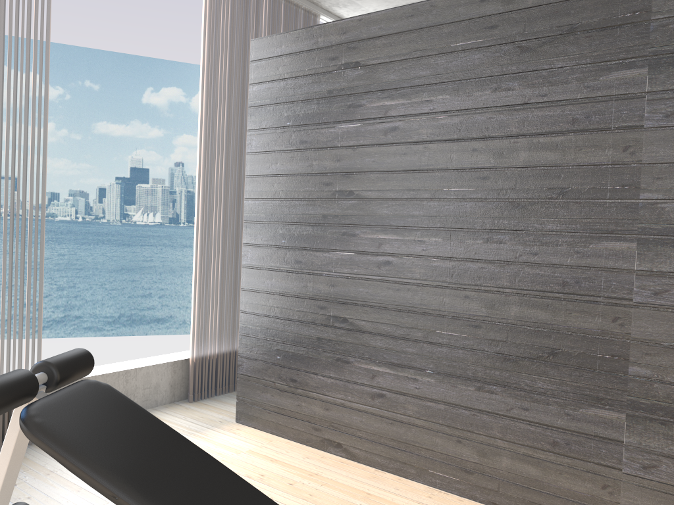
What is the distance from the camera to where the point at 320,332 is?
2932 millimetres

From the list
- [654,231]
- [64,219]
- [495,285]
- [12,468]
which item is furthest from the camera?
[64,219]

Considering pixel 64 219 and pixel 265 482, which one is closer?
pixel 265 482

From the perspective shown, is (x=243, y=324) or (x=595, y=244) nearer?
(x=595, y=244)

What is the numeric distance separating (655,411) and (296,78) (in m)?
2.21

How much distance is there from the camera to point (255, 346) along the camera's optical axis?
10.5ft

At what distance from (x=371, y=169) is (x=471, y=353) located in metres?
0.95

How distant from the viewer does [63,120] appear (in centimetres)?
2910

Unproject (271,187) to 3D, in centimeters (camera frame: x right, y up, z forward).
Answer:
(-35, 35, 313)

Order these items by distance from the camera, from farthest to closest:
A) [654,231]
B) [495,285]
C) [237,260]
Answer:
[237,260]
[495,285]
[654,231]

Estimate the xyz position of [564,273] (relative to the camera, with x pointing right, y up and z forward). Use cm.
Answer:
(87, -8, 223)

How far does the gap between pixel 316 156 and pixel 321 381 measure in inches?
44.6

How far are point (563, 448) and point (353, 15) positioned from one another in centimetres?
348

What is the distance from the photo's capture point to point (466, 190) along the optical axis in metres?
2.46

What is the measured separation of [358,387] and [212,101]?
2.01 m

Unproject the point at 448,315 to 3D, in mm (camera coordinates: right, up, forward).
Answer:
(482, -274, 2520)

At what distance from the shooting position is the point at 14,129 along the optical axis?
2.69m

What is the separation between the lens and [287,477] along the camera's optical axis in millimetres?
2602

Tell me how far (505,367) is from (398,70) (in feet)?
4.57

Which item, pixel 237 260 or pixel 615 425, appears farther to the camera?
pixel 237 260

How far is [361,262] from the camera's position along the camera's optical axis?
2.79m

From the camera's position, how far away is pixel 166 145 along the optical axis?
31.1m

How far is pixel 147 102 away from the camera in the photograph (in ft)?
100
